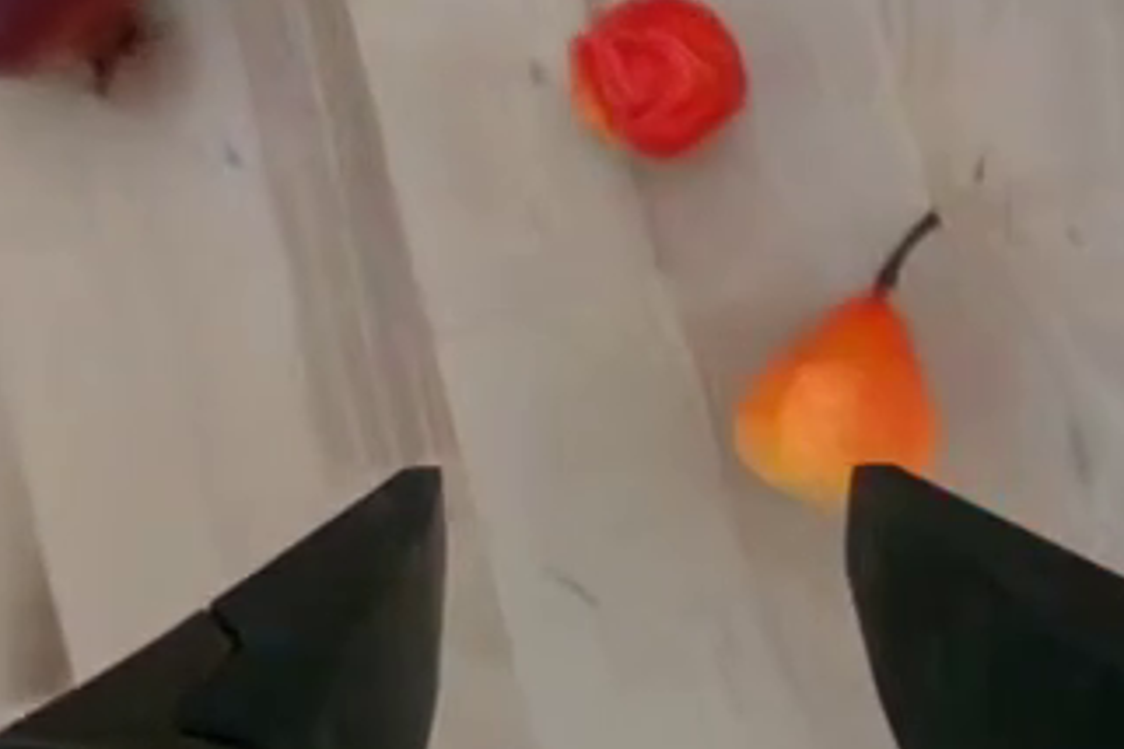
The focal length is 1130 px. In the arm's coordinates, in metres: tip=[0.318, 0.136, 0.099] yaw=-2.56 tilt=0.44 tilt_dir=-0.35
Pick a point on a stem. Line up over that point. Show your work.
Stem: pixel (929, 222)
Spot straight below the gripper: (733, 423)
Error right in the picture ≈ 0.032 m
Error up in the picture ≈ 0.034 m
Picture right, in the arm's axes = (cos(yaw), sin(yaw)) = (cos(-2.56), sin(-2.56)) = (-0.836, -0.549)
Picture up, in the arm's axes = (-sin(yaw), cos(yaw)) = (0.549, -0.836)
Move = error right × picture right + error up × picture up = 0.032 × (-0.836, -0.549) + 0.034 × (0.549, -0.836) = (-0.008, -0.046) m
Goal = tip + move = (0.318, 0.136) + (-0.008, -0.046) = (0.310, 0.090) m
Distance to move = √((-0.008)² + (-0.046)²) = 0.047 m
Lined up already (within 0.02 m)? 0.047 ≥ 0.02, so no
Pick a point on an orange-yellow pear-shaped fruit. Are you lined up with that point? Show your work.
Orange-yellow pear-shaped fruit: pixel (835, 414)
Spot straight below the gripper: (733, 423)
Error right in the picture ≈ 0.017 m
Error up in the picture ≈ 0.002 m
Picture right, in the arm's axes = (cos(yaw), sin(yaw)) = (cos(-2.56), sin(-2.56)) = (-0.836, -0.549)
Picture up, in the arm's axes = (-sin(yaw), cos(yaw)) = (0.549, -0.836)
Move = error right × picture right + error up × picture up = 0.017 × (-0.836, -0.549) + 0.002 × (0.549, -0.836) = (-0.013, -0.011) m
Goal = tip + move = (0.318, 0.136) + (-0.013, -0.011) = (0.305, 0.125) m
Distance to move = √((-0.013)² + (-0.011)²) = 0.017 m
Lined up (within 0.02 m)? 0.017 < 0.02, so yes
